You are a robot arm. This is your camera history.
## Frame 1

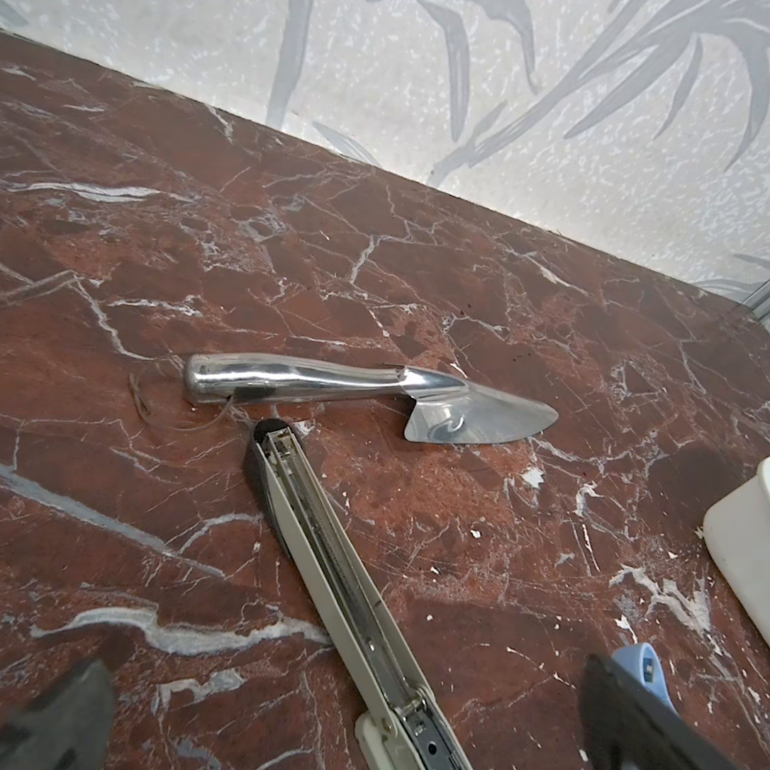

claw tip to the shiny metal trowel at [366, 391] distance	8.5 inches
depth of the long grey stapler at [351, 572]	8.9 inches
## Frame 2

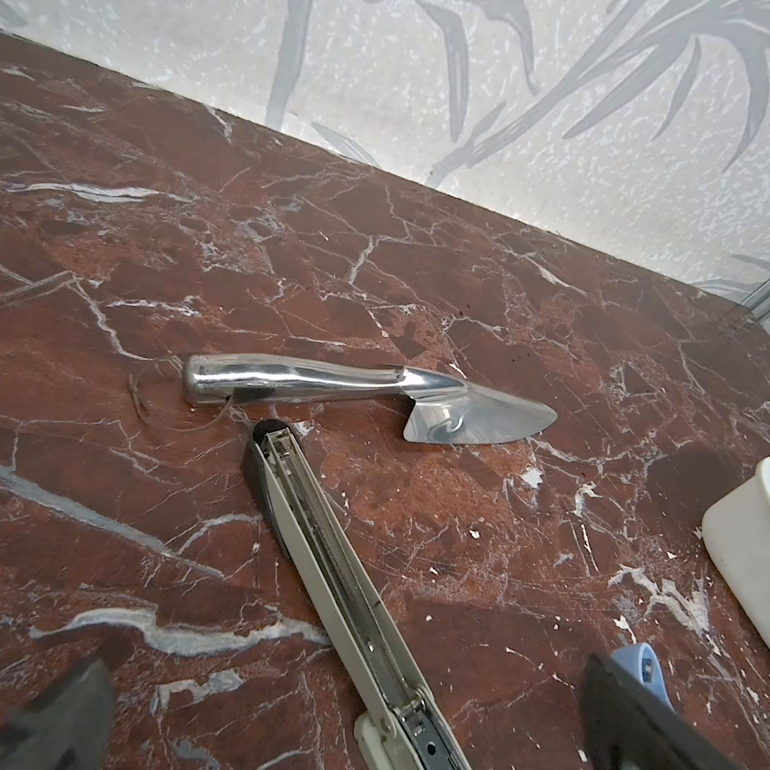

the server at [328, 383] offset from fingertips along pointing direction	8.0 inches
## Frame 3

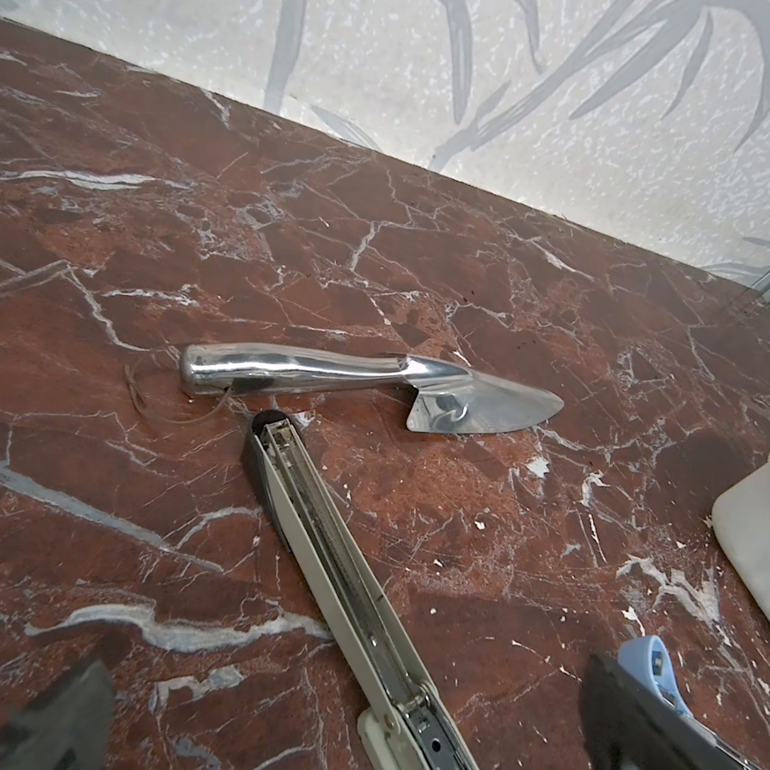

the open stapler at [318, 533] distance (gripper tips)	5.1 inches
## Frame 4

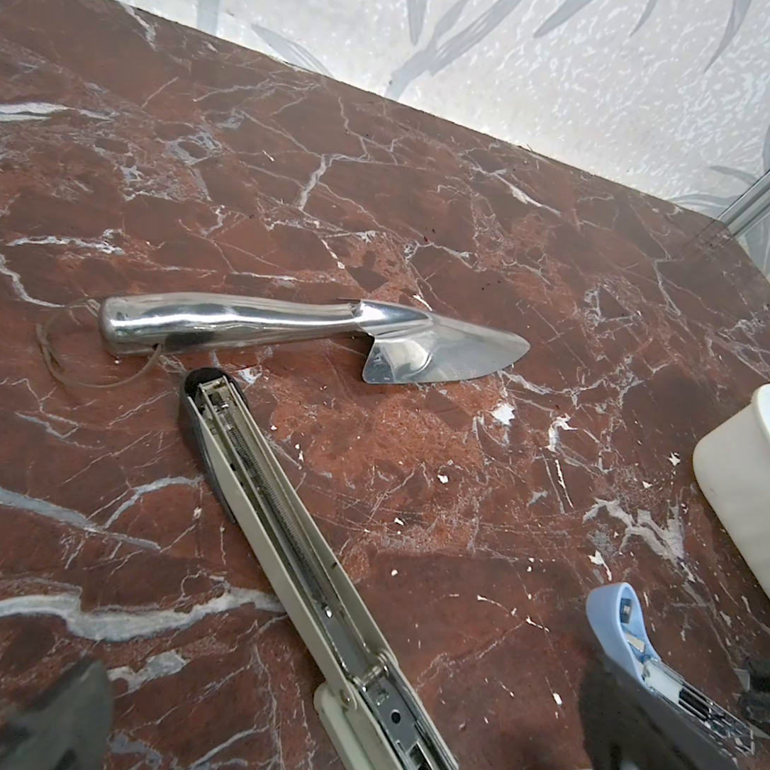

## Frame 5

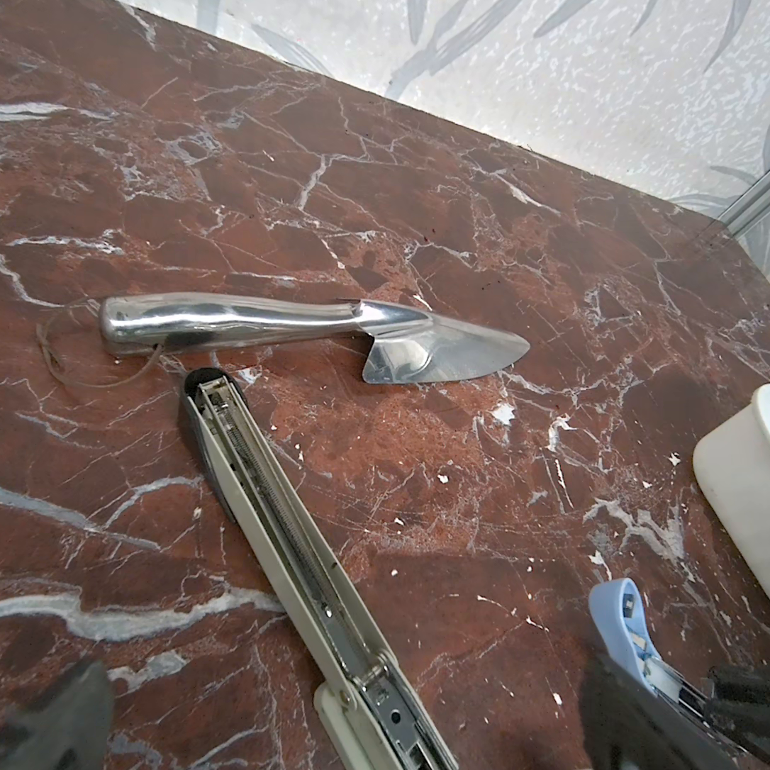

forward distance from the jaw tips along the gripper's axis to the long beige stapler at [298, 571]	3.3 inches
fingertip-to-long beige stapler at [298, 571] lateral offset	0.6 inches to the left
